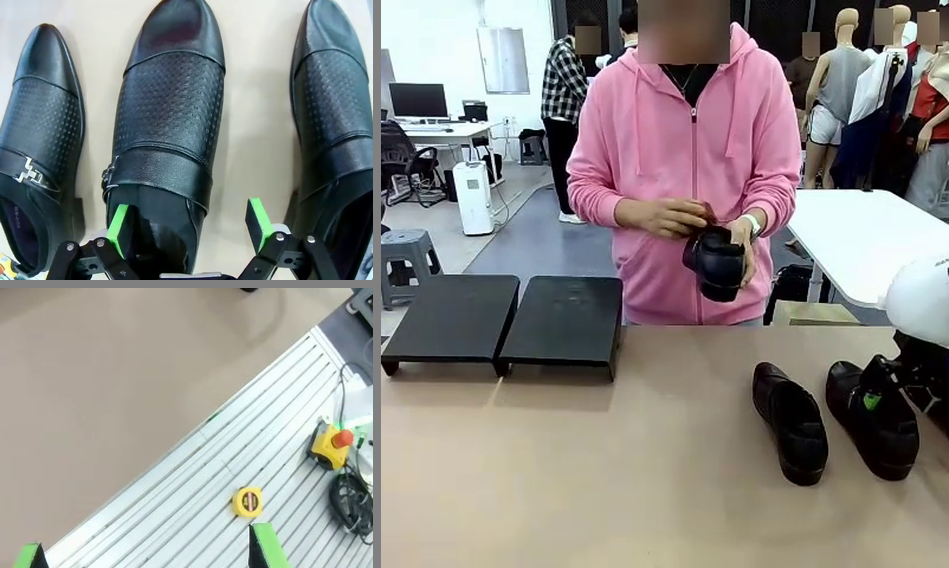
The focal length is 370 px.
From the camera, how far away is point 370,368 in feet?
7.866

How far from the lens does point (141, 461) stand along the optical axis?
52.5cm

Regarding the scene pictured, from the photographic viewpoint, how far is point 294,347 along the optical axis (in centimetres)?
93.0

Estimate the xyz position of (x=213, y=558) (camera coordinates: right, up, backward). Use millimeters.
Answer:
(54, -246, -676)

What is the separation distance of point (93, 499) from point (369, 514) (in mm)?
697

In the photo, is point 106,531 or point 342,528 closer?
point 106,531

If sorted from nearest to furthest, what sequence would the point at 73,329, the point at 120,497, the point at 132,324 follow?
the point at 73,329
the point at 132,324
the point at 120,497

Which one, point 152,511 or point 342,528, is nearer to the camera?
point 152,511

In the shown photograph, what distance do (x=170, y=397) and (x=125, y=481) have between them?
151 mm

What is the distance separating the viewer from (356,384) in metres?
0.984

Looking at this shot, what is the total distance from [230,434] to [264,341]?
0.202m

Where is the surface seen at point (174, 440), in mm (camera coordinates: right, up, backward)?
(-18, -18, -557)

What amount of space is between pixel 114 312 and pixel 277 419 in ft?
1.458

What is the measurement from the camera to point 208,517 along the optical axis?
2.279 ft

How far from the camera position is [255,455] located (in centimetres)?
78.1

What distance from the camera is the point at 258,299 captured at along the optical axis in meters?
0.733

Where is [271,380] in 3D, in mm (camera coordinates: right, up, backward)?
(201, 112, -860)

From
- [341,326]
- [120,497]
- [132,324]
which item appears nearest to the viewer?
[132,324]

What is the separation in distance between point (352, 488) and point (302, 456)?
16.5cm

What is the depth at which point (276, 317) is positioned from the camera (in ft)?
2.425

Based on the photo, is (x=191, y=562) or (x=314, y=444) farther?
(x=314, y=444)

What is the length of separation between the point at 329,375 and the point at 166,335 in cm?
55.2

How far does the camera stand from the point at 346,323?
2461 millimetres
